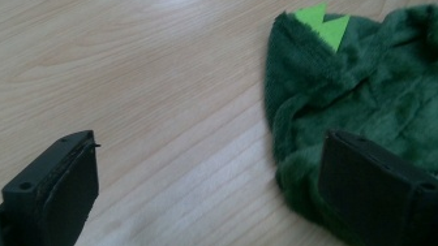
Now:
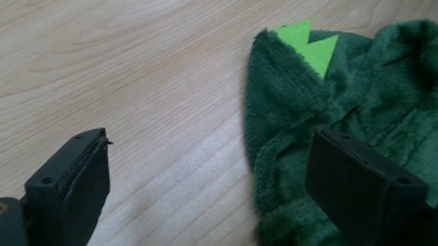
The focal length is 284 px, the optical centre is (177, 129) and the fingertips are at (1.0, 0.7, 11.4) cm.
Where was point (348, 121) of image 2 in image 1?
[360, 91]
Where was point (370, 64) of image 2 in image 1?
[380, 40]
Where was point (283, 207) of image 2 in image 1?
[299, 151]
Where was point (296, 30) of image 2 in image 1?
[312, 12]
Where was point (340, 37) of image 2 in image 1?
[352, 18]
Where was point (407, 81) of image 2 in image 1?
[415, 59]
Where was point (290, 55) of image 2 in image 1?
[306, 31]
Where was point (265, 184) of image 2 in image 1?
[283, 136]
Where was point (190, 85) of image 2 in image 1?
[218, 59]
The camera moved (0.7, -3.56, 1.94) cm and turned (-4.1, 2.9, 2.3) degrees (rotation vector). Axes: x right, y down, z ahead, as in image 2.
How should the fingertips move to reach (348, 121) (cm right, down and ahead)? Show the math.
In image 1: (360, 91)
Lens distortion: small
Corrected for the turn = (360, 91) rotated by (4.1, -2.9, -2.3) degrees = (340, 65)
Shift in y = 65 − 121 = -56 px
Pixels from centre = 65 − 129 = -64 px
Depth = (focal length × move down − pixels from centre × move ahead) ÷ shift = (284 × (-3.56) − (-64) × 1.94) ÷ (-56) = (-1011.04 − (-124.16)) ÷ (-56) = -886.88 ÷ (-56) = 15.8 cm
Right of the camera = (x − centre x) × depth ÷ focal length = (348 − 177) × 15.8 ÷ 284 = 9.5 cm
Down from the camera = (y − centre y) × depth ÷ focal length = (121 − 129) × 15.8 ÷ 284 = -0.4 cm
Offset = (right, down, depth) − fingertips = (9.5, -0.4, 15.8) − (1.0, 0.7, 11.4) = (8.5, -1.1, 4.4) cm
Would closing now pinch that exact spot? no
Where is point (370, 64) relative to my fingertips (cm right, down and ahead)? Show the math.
In image 1: (380, 40)
Lens distortion: small
Corrected for the turn = (380, 40) rotated by (4.1, -2.9, -2.3) degrees = (360, 13)
Shift in y = 13 − 64 = -51 px
Pixels from centre = 13 − 129 = -116 px
Depth = (focal length × move down − pixels from centre × move ahead) ÷ shift = (284 × (-3.56) − (-116) × 1.94) ÷ (-51) = (-1011.04 − (-225.04)) ÷ (-51) = -786 ÷ (-51) = 15.4 cm
Right of the camera ≈ 10.6 cm
Down from the camera ≈ -3.6 cm
Offset = (right, down, depth) − fingertips = (10.6, -3.6, 15.4) − (1.0, 0.7, 11.4) = (9.6, -4.3, 4.0) cm
Would closing now pinch that exact spot? no
